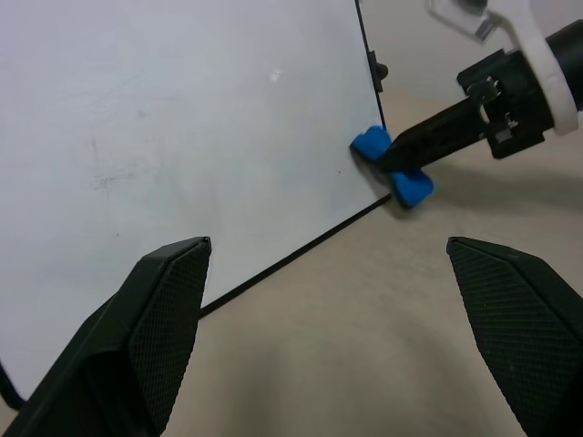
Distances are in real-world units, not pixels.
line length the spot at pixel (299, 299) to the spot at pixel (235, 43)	15.1 cm
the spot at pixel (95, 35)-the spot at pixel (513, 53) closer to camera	The spot at pixel (95, 35)
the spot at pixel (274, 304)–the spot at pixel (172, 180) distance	8.6 cm
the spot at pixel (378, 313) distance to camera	19.2 cm
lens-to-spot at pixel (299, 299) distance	20.3 cm
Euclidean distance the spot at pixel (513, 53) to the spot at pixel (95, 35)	22.0 cm
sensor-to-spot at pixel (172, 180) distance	18.1 cm
